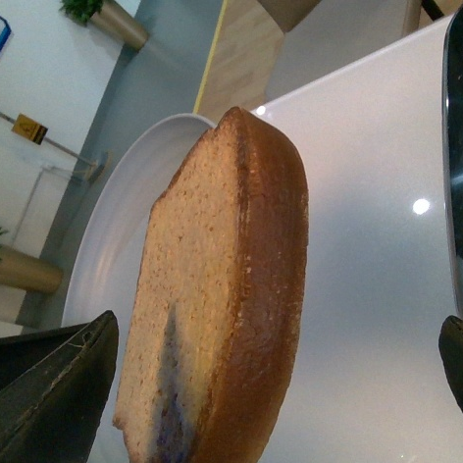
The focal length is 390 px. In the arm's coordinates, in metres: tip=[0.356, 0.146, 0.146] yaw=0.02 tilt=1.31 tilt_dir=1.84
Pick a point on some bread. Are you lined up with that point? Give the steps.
Bread: at (212, 342)
Going straight down, the gripper lands at: (276, 327)
Gap right in the picture ≈ -0.004 m
Gap up in the picture ≈ -0.010 m
Picture right, in the arm's axes = (cos(yaw), sin(yaw)) = (cos(0.02), sin(0.02)) = (1.000, 0.020)
Picture up, in the arm's axes = (-sin(yaw), cos(yaw)) = (-0.020, 1.000)
Move = gap right · picture right + gap up · picture up = -0.004 · (1.000, 0.020) + (-0.010) · (-0.020, 1.000) = (-0.004, -0.010) m
New position = tip + move = (0.356, 0.146) + (-0.004, -0.010) = (0.352, 0.136) m
Length of the move = √((-0.004)² + (-0.010)²) = 0.011 m
Lined up (within 0.02 m)? 0.011 < 0.02, so yes
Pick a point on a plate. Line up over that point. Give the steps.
Plate: at (103, 282)
Going straight down, the gripper lands at: (276, 327)
Gap right in the picture ≈ -0.184 m
Gap up in the picture ≈ 0.110 m
Picture right, in the arm's axes = (cos(yaw), sin(yaw)) = (cos(0.02), sin(0.02)) = (1.000, 0.020)
Picture up, in the arm's axes = (-sin(yaw), cos(yaw)) = (-0.020, 1.000)
Move = gap right · picture right + gap up · picture up = -0.184 · (1.000, 0.020) + 0.110 · (-0.020, 1.000) = (-0.186, 0.106) m
New position = tip + move = (0.356, 0.146) + (-0.186, 0.106) = (0.170, 0.252) m
Length of the move = √((-0.186)² + 0.106²) = 0.214 m
Already lined up (within 0.02 m)? 0.214 ≥ 0.02, so no
